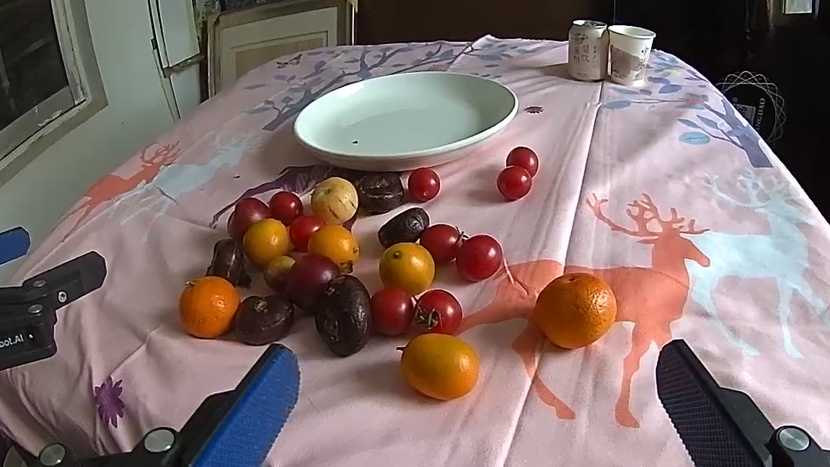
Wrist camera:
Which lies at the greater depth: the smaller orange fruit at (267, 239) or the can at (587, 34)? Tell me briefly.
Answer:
Probably the can.
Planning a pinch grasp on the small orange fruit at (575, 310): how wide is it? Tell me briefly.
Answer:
45 mm
